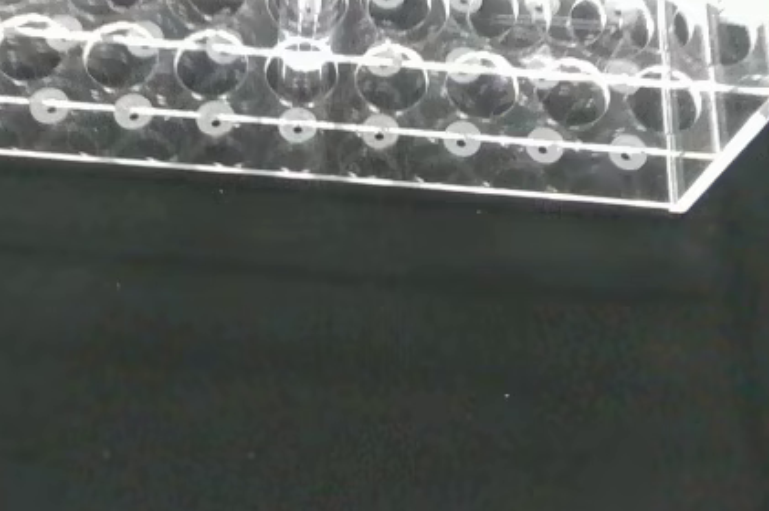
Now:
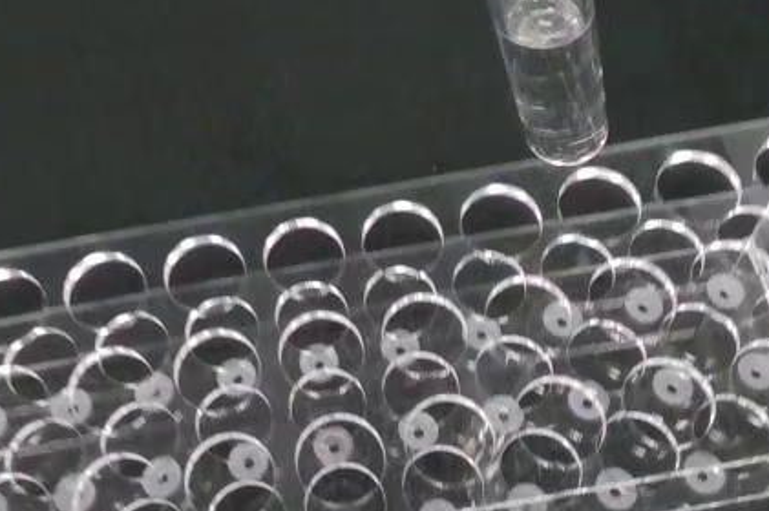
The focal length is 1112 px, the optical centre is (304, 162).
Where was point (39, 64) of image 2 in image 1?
out of view
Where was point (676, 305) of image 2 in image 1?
[571, 7]
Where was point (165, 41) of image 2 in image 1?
out of view
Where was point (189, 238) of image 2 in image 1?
out of view
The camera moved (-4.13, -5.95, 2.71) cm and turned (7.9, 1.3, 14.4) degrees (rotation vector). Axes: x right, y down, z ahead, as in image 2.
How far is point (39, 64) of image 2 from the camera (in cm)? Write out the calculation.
Same point in image 1: out of view, so can't triangulate
Depth ≈ 39.1 cm
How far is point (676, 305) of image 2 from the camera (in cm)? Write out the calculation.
Same point in image 1: (571, 7)
Lens distortion: small
With the camera's turn undone = (571, 7) rotated by (-7.9, -1.3, -14.4) degrees = (514, 103)
Parallax in y = 103 - 305 = -202 px
Pixels from centre = 103 - 162 = -59 px
Depth = (focal length · move down - pixels from centre · move ahead) / parallax = (1112 · (-5.95) - (-59) · 2.71) / (-202) = (-6616.4 - (-159.89)) / (-202) = -6456.51 / (-202) = 32.0 cm
